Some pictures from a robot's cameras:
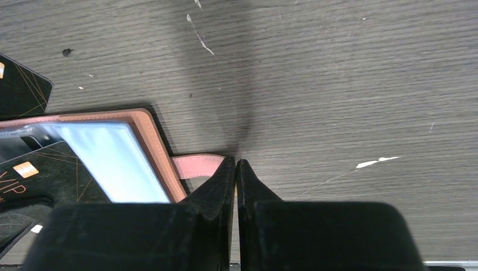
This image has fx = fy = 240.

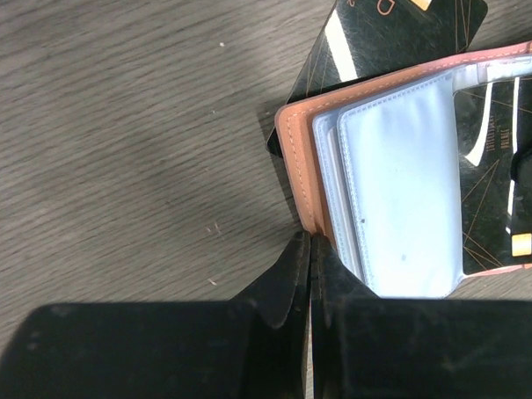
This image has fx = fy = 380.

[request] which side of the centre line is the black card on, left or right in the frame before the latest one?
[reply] Left
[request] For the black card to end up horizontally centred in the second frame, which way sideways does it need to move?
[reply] Left
